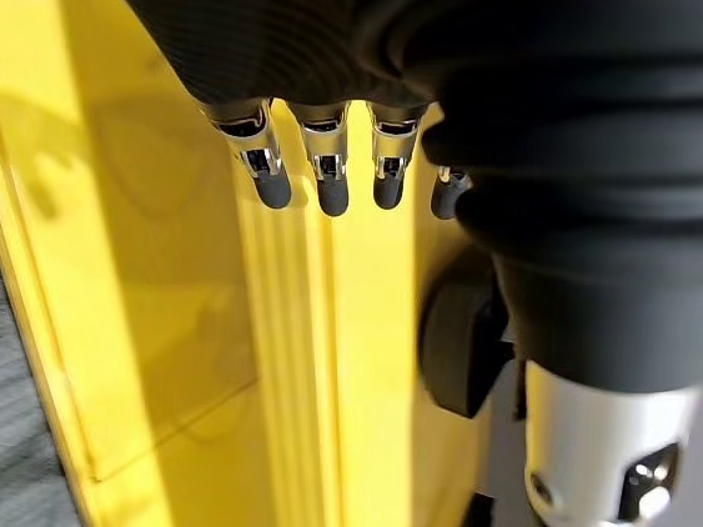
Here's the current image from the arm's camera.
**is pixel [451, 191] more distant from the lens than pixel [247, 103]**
yes

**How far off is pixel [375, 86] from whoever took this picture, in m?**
0.091 m

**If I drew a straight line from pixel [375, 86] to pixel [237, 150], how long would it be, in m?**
0.070 m

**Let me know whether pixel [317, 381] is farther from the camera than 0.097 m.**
yes

